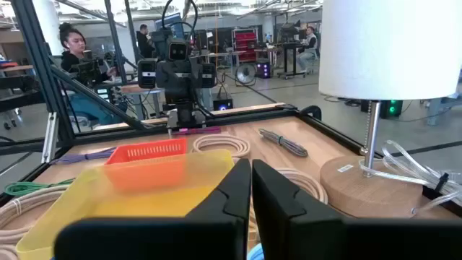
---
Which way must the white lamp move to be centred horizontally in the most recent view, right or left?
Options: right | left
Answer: left
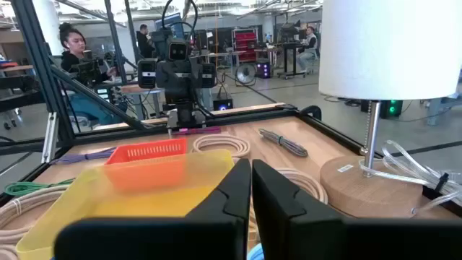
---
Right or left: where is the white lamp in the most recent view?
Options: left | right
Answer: right
